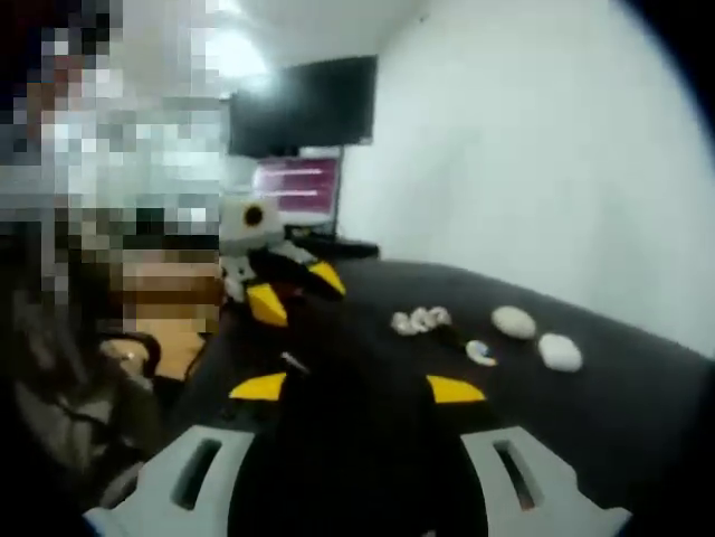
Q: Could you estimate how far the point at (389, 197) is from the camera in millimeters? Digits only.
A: 1346
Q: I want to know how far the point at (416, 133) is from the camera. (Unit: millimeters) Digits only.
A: 1039
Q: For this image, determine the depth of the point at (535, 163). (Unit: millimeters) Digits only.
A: 478
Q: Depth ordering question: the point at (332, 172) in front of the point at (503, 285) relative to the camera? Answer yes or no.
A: No
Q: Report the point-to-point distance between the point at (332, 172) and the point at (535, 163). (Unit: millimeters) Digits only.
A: 656
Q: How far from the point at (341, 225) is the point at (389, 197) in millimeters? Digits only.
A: 1050
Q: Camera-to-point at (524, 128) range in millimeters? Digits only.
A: 482
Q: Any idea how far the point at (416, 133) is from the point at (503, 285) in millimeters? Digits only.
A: 888
